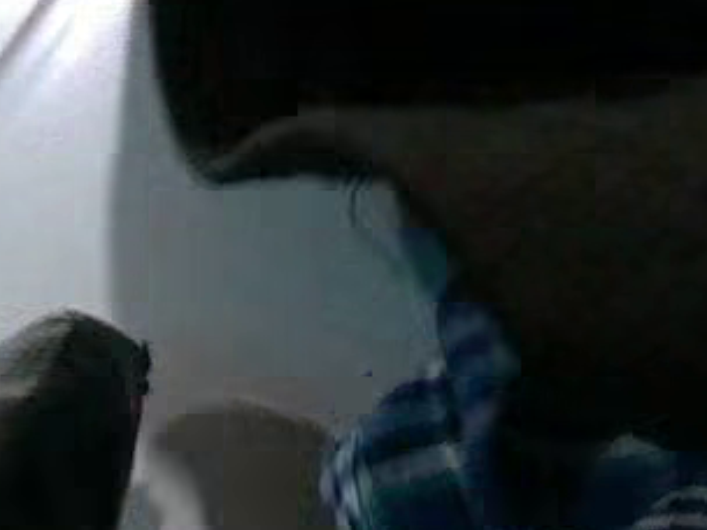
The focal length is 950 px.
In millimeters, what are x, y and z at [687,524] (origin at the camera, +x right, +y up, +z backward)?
(28, -22, -77)

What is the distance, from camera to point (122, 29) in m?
0.146

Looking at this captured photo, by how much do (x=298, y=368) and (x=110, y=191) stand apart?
0.037 metres

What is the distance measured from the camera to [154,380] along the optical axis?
0.401ft

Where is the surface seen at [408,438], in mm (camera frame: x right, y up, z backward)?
(5, -18, -95)

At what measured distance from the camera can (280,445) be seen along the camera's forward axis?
0.120m

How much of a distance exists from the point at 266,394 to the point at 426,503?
0.038 meters

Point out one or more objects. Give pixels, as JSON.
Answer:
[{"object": "black garment", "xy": [675, 177]}]

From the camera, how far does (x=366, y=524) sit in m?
0.092

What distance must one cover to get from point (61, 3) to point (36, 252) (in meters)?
0.043

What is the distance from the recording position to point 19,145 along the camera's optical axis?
5.30 inches

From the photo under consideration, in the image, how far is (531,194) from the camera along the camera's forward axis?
0.207 ft

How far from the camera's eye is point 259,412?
0.123m

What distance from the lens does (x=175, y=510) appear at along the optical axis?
0.373 ft

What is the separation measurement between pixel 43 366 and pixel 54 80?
2.77 inches
